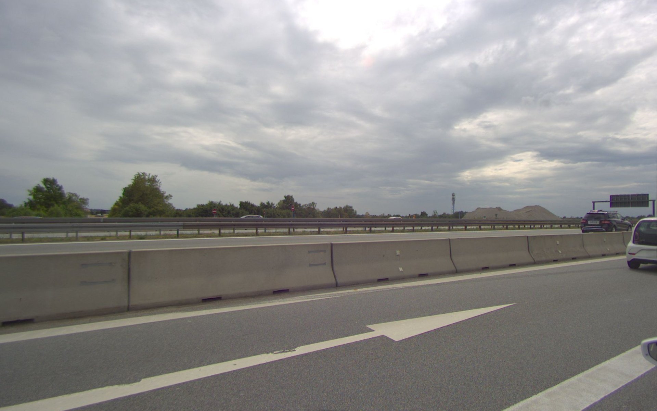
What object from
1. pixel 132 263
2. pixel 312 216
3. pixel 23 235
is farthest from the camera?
pixel 312 216

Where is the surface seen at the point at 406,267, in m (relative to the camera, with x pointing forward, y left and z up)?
(7.62, -1.70, -1.29)

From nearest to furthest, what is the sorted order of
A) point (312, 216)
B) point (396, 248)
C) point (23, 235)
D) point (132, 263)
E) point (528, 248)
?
1. point (132, 263)
2. point (396, 248)
3. point (528, 248)
4. point (23, 235)
5. point (312, 216)

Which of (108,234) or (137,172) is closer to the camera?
(108,234)

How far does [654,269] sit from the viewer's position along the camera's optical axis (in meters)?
9.00

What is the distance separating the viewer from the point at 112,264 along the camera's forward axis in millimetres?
4847

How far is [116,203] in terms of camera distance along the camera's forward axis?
71438 mm

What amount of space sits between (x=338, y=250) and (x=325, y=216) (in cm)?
1413

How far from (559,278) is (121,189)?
232 ft

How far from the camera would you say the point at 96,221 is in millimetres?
14525

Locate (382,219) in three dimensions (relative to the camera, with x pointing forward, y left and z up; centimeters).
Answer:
(2313, -356, -74)

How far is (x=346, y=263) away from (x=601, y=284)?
5.34 m

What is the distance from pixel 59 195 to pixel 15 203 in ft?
61.7

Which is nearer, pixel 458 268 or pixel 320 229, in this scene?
pixel 458 268

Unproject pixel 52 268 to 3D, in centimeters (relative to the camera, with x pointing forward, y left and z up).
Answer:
(448, 370, -77)

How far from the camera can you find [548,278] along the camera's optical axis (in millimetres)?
7589

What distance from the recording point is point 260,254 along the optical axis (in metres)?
5.99

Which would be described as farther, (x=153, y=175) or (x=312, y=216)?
(x=153, y=175)

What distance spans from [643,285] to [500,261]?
300 cm

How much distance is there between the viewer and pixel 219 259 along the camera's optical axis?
5.66 meters

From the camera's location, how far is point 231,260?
5708mm

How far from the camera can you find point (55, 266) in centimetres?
452

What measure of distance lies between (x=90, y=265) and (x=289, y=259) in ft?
9.94
